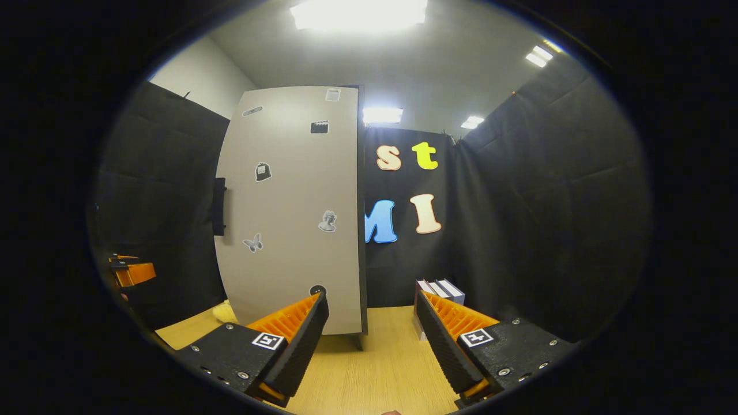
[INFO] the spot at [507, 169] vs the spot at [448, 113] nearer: the spot at [507, 169]
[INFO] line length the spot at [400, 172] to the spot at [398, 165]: 6.9 centimeters
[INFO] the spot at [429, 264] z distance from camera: 104.3 centimeters
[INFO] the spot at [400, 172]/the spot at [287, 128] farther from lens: the spot at [400, 172]
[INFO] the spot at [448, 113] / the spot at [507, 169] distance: 237.5 centimeters
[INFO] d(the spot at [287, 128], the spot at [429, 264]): 106.1 centimeters
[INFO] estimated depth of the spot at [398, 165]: 125.1 centimeters
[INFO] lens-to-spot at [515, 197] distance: 69.5 centimeters
